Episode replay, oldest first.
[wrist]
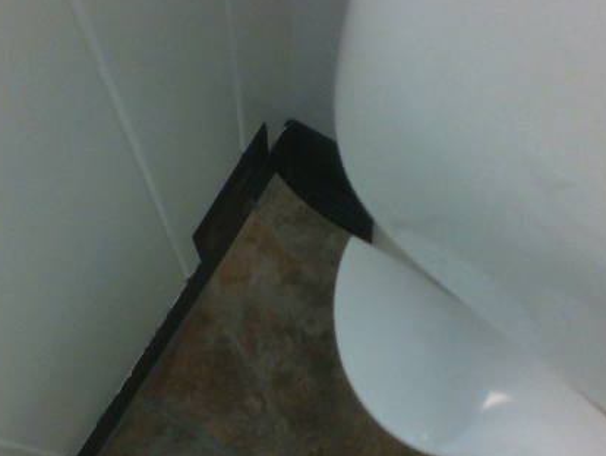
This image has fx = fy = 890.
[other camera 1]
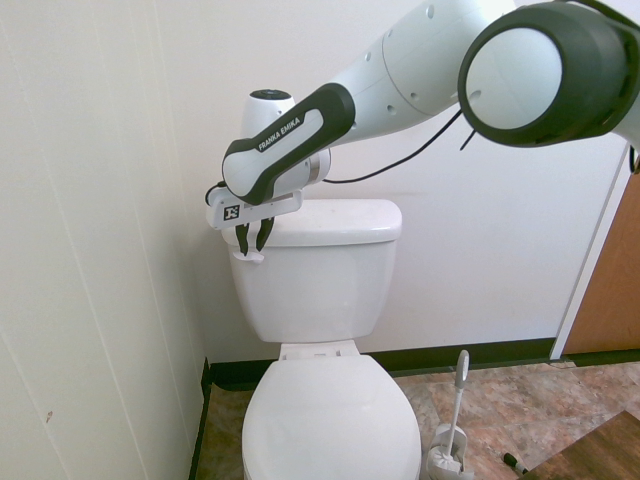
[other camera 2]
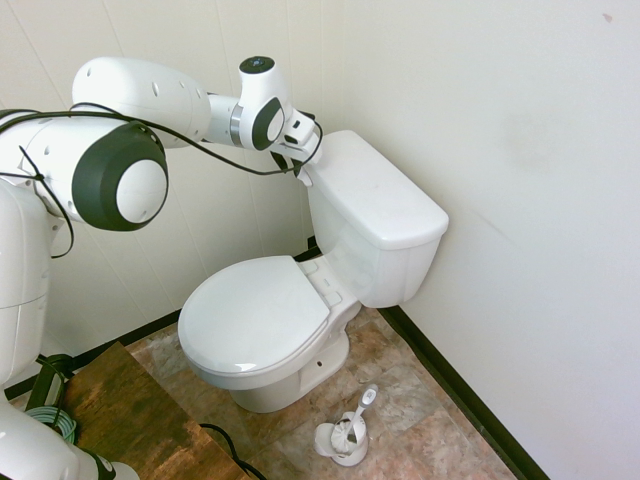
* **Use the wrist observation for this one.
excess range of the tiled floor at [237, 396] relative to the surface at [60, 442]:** 20.0 centimetres
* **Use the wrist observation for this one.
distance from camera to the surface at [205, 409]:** 89.1 centimetres
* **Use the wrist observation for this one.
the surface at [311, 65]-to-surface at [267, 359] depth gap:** 15.1 centimetres
